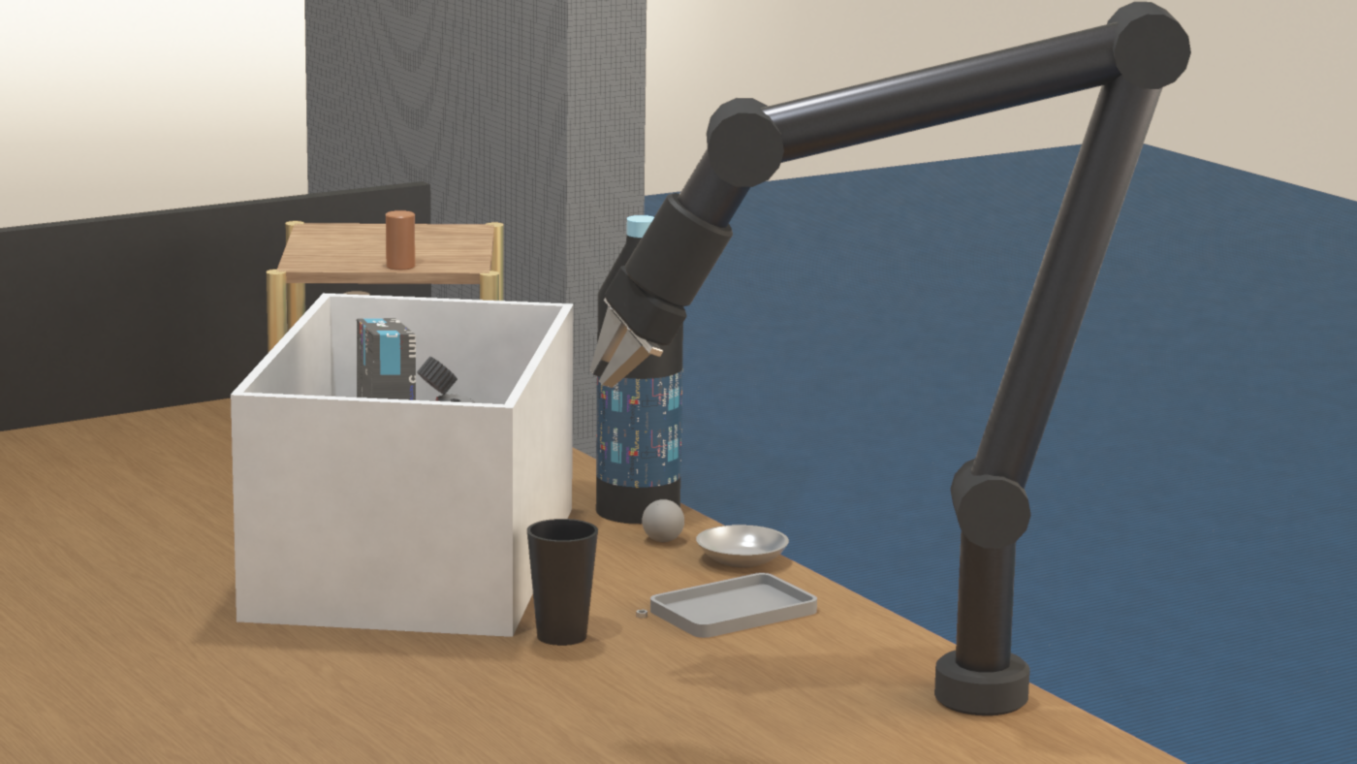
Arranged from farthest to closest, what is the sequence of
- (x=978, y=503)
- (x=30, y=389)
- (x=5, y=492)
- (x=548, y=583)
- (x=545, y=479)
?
(x=30, y=389) → (x=5, y=492) → (x=545, y=479) → (x=548, y=583) → (x=978, y=503)

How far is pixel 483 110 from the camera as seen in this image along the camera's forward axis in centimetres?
449.1

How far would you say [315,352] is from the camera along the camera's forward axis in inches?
121.56

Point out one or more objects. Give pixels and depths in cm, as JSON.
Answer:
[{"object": "bowl", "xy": [741, 545], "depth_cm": 306.2}, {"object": "tray", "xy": [733, 605], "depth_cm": 290.2}]

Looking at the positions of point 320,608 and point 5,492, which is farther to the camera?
point 5,492

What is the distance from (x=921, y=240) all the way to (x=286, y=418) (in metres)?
5.218

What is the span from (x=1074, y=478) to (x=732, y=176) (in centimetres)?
354.4

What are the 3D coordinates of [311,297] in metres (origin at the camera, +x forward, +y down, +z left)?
(3.585, -0.099, 0.430)

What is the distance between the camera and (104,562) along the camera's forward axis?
3.001 m

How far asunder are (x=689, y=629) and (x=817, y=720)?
0.771 feet

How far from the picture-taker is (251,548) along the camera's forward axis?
2826 mm

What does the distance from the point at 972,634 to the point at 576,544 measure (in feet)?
1.225

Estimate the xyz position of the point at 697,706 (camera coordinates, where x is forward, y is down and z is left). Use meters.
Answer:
(2.664, 0.282, -0.016)

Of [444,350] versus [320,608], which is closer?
[320,608]

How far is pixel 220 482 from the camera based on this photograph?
3.253m

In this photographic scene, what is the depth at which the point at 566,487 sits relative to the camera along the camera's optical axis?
123.50 inches

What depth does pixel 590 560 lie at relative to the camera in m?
2.787

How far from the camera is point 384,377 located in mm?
2811
